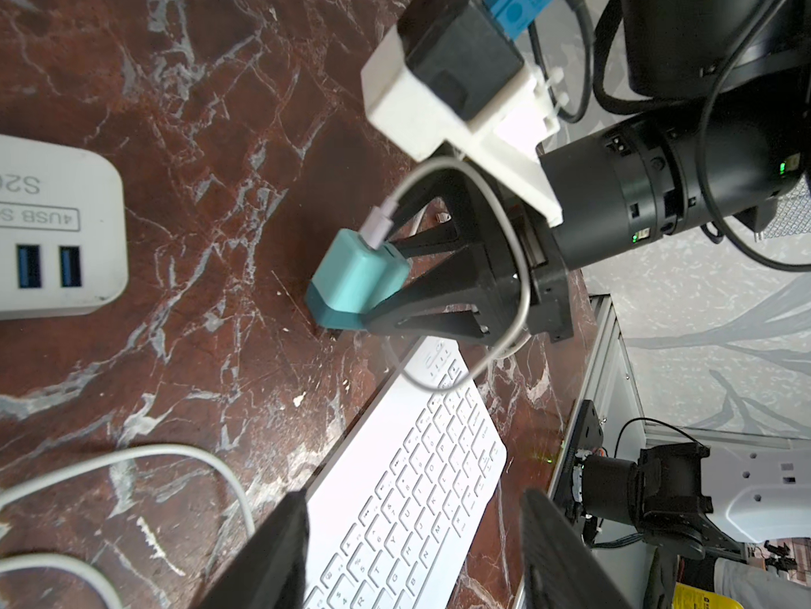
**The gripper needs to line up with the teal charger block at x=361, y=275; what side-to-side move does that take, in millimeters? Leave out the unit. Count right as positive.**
-27

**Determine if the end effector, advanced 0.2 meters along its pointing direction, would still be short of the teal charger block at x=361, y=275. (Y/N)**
N

